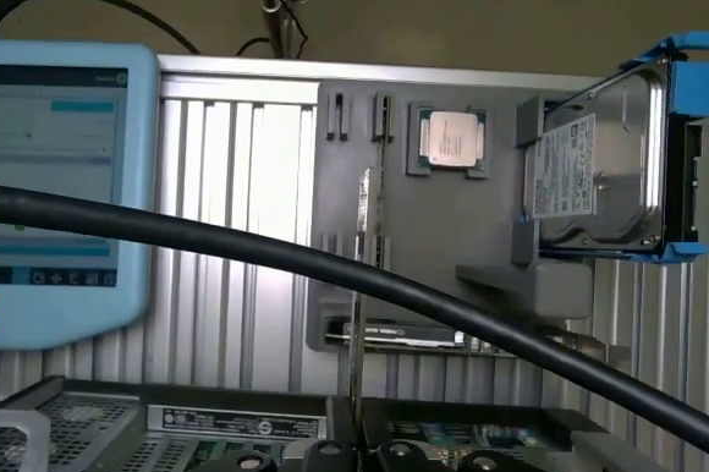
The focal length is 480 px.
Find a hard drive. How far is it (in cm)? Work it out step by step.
Pixel: (606, 158)
Edges: (609, 80), (613, 252)
Size in the image = √((613 - 609)² + (252 - 80)²) = 172 px
Real size ≈ 10.1 cm
Distance from the camera = focal length · real size / size in the image = 480 · 10.1 / 172 = 28.2 cm
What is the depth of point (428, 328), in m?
0.31
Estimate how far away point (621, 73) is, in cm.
27.1
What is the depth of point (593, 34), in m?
1.28
